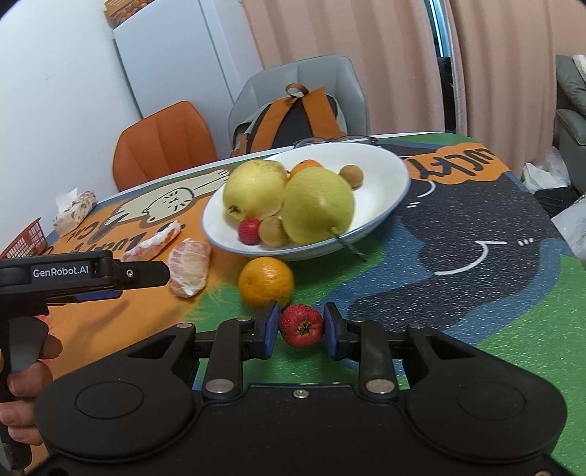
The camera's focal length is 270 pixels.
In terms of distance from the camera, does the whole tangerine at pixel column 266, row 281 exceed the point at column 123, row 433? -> yes
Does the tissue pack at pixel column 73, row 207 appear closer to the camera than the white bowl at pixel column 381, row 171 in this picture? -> no
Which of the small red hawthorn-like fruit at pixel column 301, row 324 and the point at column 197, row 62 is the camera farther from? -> The point at column 197, row 62.
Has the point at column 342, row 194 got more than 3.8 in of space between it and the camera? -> yes
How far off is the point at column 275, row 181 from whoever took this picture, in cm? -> It's roughly 26.0 cm from the lens.
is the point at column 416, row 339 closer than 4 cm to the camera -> no
